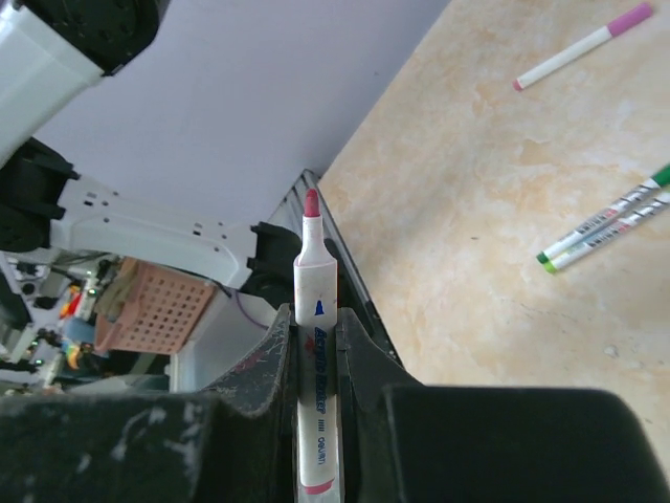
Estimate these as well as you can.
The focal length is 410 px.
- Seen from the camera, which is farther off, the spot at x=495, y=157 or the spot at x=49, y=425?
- Out of the spot at x=495, y=157 and the spot at x=49, y=425, the one further from the camera is the spot at x=495, y=157.
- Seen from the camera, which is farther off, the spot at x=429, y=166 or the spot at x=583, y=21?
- Out of the spot at x=429, y=166 and the spot at x=583, y=21, the one further from the camera is the spot at x=429, y=166.
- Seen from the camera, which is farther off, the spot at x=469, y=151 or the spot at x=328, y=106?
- Out of the spot at x=469, y=151 and the spot at x=328, y=106, the one further from the camera is the spot at x=328, y=106.
